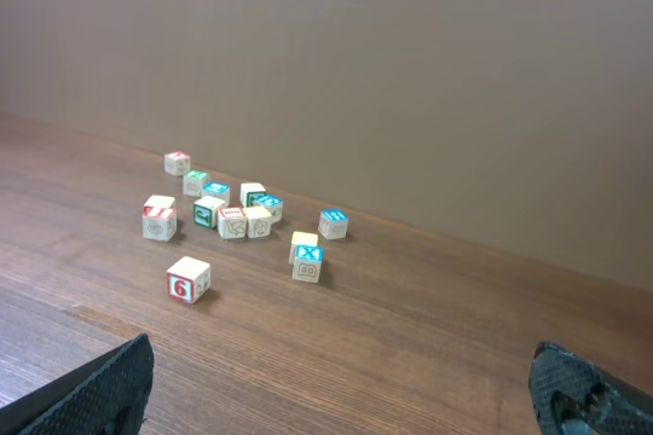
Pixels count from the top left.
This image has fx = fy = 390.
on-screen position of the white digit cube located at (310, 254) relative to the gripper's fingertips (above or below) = above
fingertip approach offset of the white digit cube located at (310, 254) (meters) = 0.312
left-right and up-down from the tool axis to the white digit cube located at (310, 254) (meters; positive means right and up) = [-0.038, -0.151]
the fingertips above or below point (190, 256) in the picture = below
